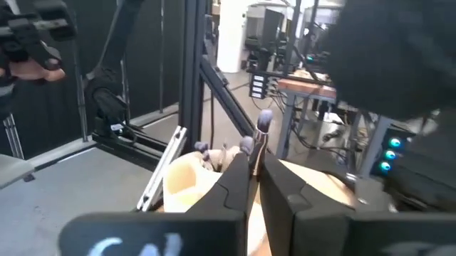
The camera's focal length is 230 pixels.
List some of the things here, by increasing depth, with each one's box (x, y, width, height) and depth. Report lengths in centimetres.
1. wooden table: [175, 161, 181, 95], 48.0 cm
2. wooden table: [276, 70, 60, 89], 148.5 cm
3. black monitor: [259, 9, 25, 42], 245.4 cm

